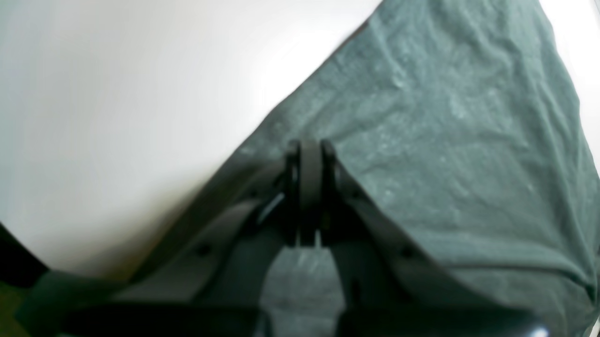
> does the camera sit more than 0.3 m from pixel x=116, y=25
No
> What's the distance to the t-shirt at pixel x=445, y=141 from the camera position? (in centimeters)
19.4 cm
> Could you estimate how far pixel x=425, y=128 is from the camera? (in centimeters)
18.4 cm
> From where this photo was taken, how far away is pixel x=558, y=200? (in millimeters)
264 mm
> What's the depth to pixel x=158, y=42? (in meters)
0.116 m
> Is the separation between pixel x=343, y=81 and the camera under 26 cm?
Yes
